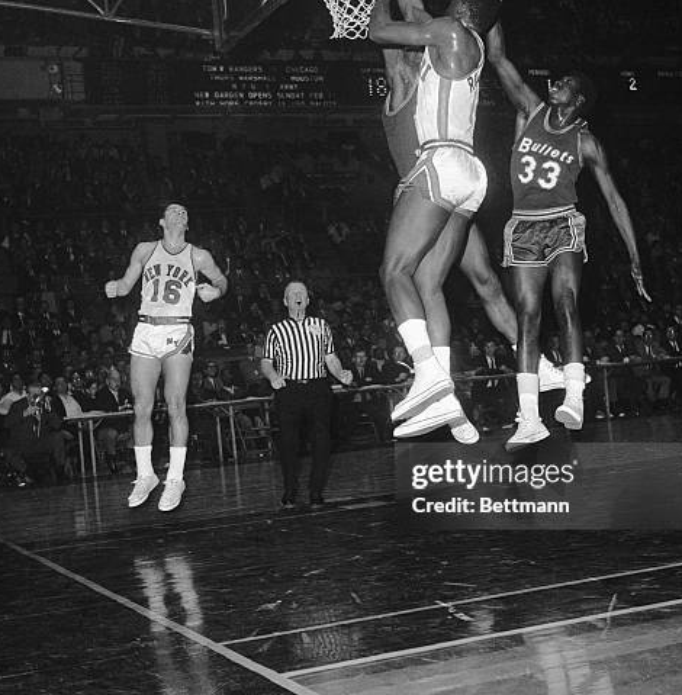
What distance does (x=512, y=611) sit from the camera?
4240 millimetres

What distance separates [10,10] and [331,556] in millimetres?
18535

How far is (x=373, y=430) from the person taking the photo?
15.1 metres

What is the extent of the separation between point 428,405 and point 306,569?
1271 millimetres

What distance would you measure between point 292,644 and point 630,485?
3472 mm

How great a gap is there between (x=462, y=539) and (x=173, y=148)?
1839cm

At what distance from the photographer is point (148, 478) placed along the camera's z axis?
790 cm

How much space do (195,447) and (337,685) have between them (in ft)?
35.0

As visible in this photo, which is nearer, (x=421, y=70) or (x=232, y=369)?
(x=421, y=70)

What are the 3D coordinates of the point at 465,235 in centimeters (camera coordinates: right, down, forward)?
(57, -52, 497)

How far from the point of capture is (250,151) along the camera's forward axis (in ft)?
75.6

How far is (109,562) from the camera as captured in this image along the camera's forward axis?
6.03 meters

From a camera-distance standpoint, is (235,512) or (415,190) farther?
(235,512)

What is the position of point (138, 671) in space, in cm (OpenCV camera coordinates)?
(-70, 112, 374)

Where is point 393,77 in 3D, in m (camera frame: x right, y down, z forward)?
(0.25, -1.26, 5.03)

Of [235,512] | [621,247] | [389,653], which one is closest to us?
[389,653]

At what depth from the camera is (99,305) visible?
61.3 ft

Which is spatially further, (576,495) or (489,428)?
(489,428)

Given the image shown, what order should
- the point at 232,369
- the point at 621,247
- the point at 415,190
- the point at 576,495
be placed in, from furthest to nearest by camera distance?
the point at 621,247 → the point at 232,369 → the point at 576,495 → the point at 415,190

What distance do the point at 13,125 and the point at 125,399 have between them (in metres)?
10.6

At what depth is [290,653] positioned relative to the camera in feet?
12.6

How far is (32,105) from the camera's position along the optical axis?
70.7ft

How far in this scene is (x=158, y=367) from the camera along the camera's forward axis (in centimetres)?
751
